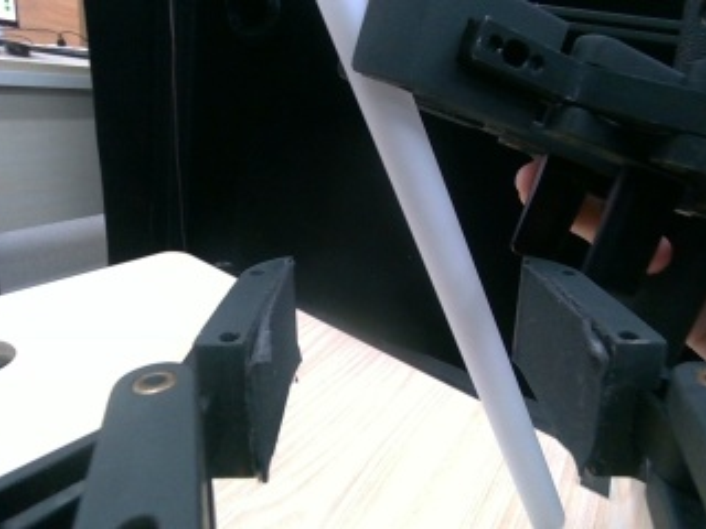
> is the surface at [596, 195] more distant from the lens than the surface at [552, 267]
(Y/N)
Y
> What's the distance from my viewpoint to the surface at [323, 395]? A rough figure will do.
Estimated at 0.40 metres.
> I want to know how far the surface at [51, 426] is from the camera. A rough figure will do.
That's 0.33 metres.
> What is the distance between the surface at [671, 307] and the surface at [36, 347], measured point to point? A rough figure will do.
About 0.44 metres, straight-line.
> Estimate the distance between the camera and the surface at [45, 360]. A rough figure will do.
It's about 0.38 metres away.
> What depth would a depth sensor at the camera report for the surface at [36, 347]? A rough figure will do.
That's 0.40 metres.
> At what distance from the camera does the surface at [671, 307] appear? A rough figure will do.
Somewhere near 0.13 metres.
